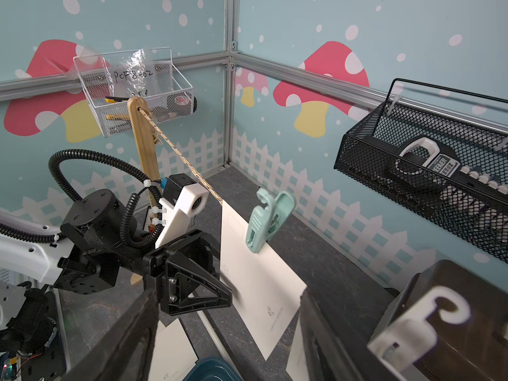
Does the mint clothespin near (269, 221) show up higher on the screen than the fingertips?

Yes.

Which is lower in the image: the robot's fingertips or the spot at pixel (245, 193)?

The robot's fingertips.

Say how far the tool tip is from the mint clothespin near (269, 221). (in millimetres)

67 millimetres.

